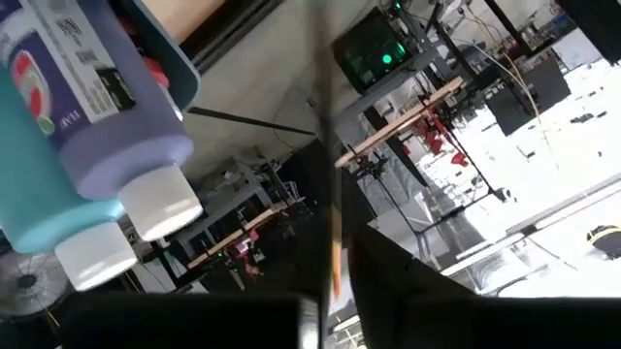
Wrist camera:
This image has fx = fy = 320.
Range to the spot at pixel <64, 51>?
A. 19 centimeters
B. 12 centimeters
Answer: B.
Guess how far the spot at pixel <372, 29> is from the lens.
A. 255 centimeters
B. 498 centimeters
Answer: A.
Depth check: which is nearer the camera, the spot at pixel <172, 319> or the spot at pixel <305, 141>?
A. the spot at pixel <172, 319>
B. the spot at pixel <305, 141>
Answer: A.
